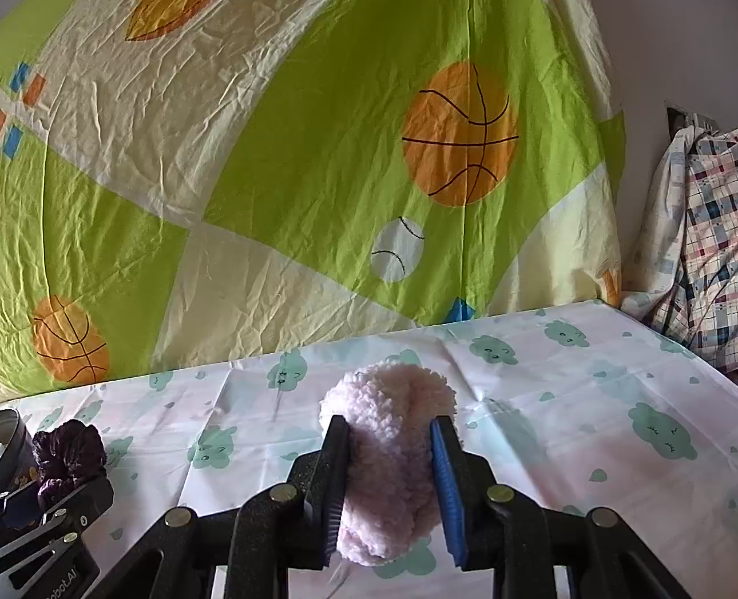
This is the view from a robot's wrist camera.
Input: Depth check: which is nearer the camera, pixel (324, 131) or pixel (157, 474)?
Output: Pixel (157, 474).
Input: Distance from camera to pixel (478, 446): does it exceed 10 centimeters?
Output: Yes.
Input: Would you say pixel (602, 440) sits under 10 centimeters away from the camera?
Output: No.
